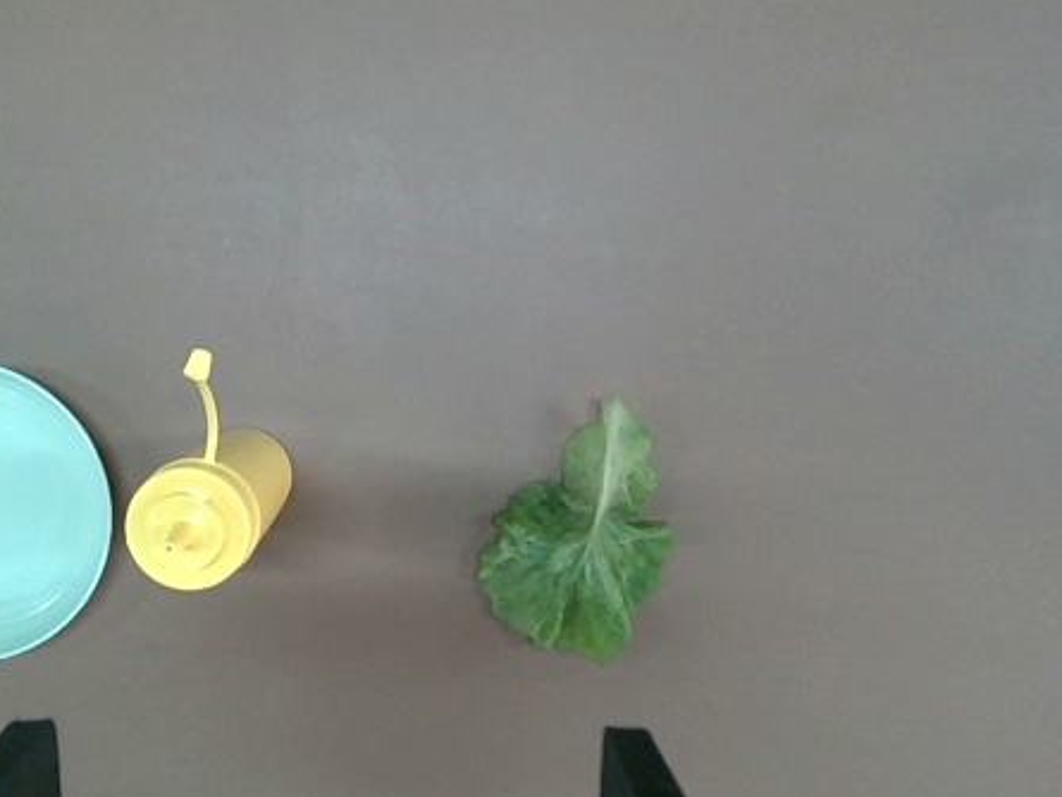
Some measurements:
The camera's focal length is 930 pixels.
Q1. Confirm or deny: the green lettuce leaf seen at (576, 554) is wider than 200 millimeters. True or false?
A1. False.

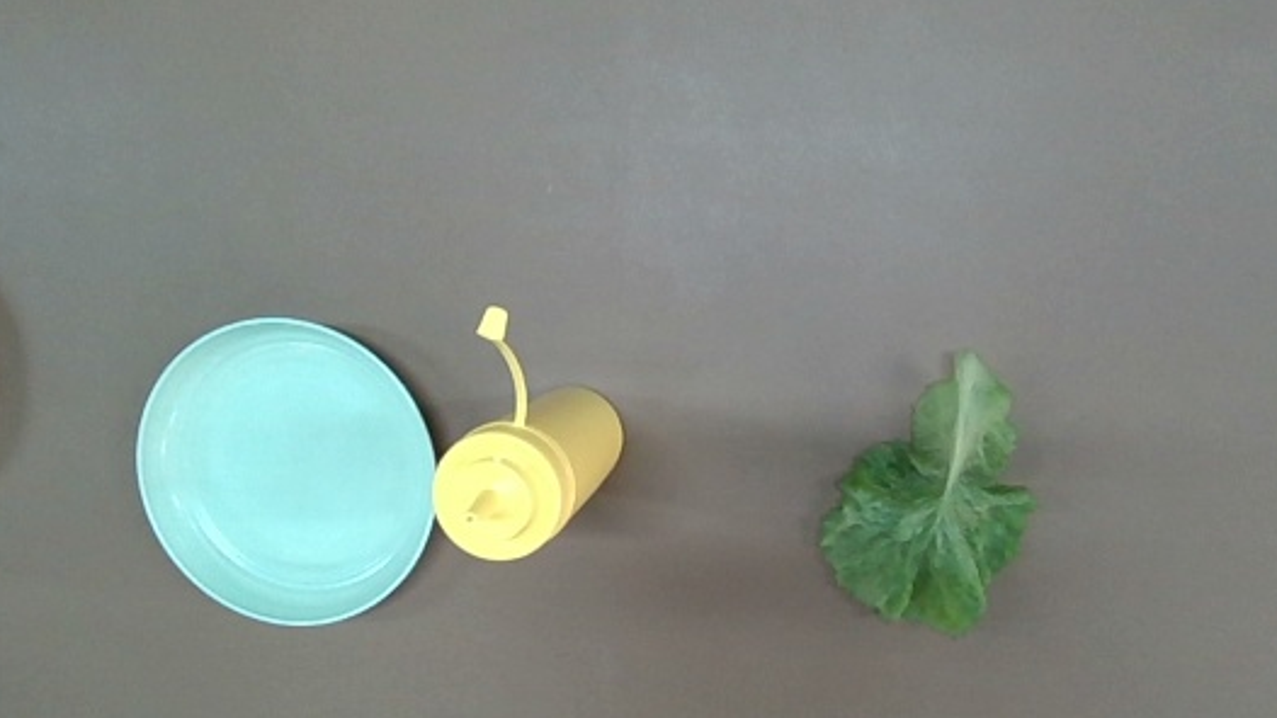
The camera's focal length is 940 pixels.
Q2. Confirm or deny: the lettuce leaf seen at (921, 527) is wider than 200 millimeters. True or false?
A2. False.

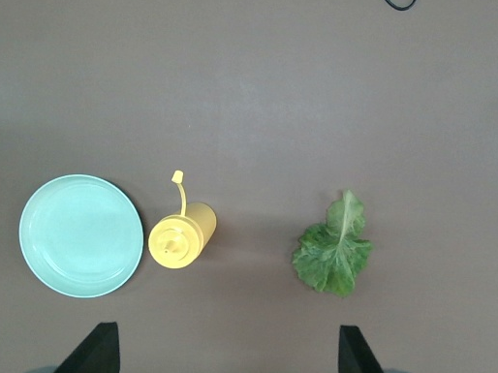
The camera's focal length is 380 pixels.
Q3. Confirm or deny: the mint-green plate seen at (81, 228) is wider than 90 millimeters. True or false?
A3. True.

